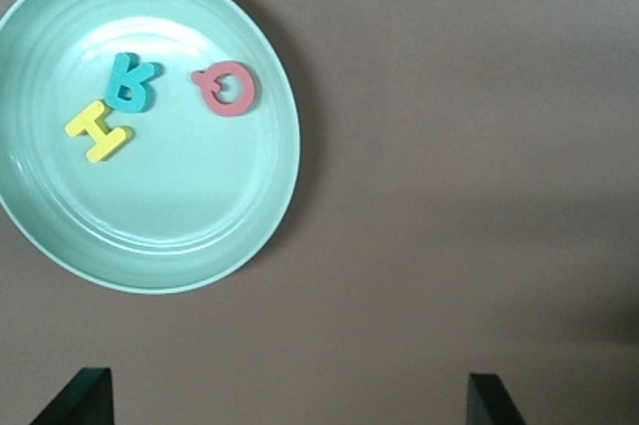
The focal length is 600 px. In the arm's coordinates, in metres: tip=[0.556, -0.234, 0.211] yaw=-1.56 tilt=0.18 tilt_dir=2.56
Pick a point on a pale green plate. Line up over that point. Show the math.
Pale green plate: pixel (166, 216)
Where the gripper would land: (346, 194)
Gap right in the picture ≈ -0.114 m
Gap up in the picture ≈ -0.013 m
Picture right, in the arm's axes = (cos(yaw), sin(yaw)) = (cos(-1.56), sin(-1.56)) = (0.011, -1.000)
Picture up, in the arm's axes = (-sin(yaw), cos(yaw)) = (1.000, 0.011)
Move = gap right × picture right + gap up × picture up = -0.114 × (0.011, -1.000) + (-0.013) × (1.000, 0.011) = (-0.014, 0.114) m
Target = tip + move = (0.556, -0.234) + (-0.014, 0.114) = (0.542, -0.120) m
Length of the move = √((-0.014)² + 0.114²) = 0.115 m
Lined up to begin with (within 0.02 m)? 0.115 ≥ 0.02, so no
